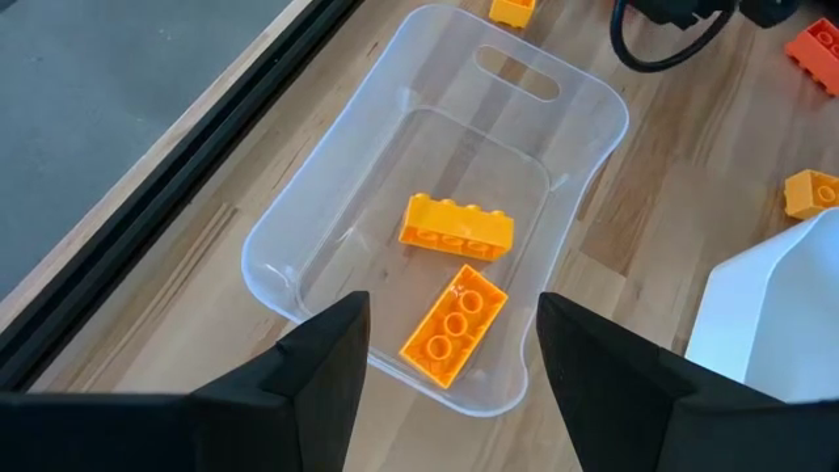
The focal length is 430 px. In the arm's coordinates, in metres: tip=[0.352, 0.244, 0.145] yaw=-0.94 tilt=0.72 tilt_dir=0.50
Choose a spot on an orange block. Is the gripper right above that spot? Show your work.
Orange block: pixel (441, 345)
Spot straight below the gripper: (413, 361)
Offset right in the picture ≈ 0.016 m
Offset up in the picture ≈ 0.010 m
Picture right, in the arm's axes = (cos(yaw), sin(yaw)) = (cos(-0.94), sin(-0.94)) = (0.590, -0.808)
Picture up, in the arm's axes = (-sin(yaw), cos(yaw)) = (0.808, 0.590)
Move = offset right × picture right + offset up × picture up = 0.016 × (0.590, -0.808) + 0.010 × (0.808, 0.590) = (0.018, -0.007) m
New position = tip + move = (0.352, 0.244) + (0.018, -0.007) = (0.370, 0.237) m
Length of the move = √(0.018² + (-0.007)²) = 0.019 m
Lined up (within 0.02 m)? 0.019 < 0.02, so yes
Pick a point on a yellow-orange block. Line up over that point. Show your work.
Yellow-orange block: pixel (443, 227)
Spot straight below the gripper: (413, 361)
Offset right in the picture ≈ 0.016 m
Offset up in the picture ≈ 0.076 m
Picture right, in the arm's axes = (cos(yaw), sin(yaw)) = (cos(-0.94), sin(-0.94)) = (0.590, -0.808)
Picture up, in the arm's axes = (-sin(yaw), cos(yaw)) = (0.808, 0.590)
Move = offset right × picture right + offset up × picture up = 0.016 × (0.590, -0.808) + 0.076 × (0.808, 0.590) = (0.071, 0.032) m
New position = tip + move = (0.352, 0.244) + (0.071, 0.032) = (0.423, 0.276) m
Length of the move = √(0.071² + 0.032²) = 0.078 m
Lined up to begin with (within 0.02 m)? 0.078 ≥ 0.02, so no
